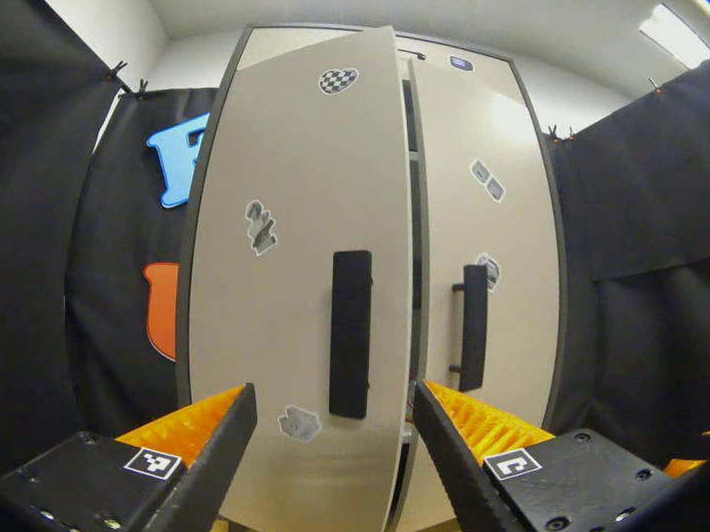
[INFO] viewer distance to the spot at pixel 521,36: 116.0 cm
[INFO] camera range to the spot at pixel 456,438: 9.6 cm
[INFO] the spot at pixel 227,111 vs the spot at pixel 612,239 farther: The spot at pixel 612,239
[INFO] depth to the spot at pixel 363,283: 25.6 cm
[INFO] closer to viewer the spot at pixel 383,260 vs the spot at pixel 244,17: The spot at pixel 383,260
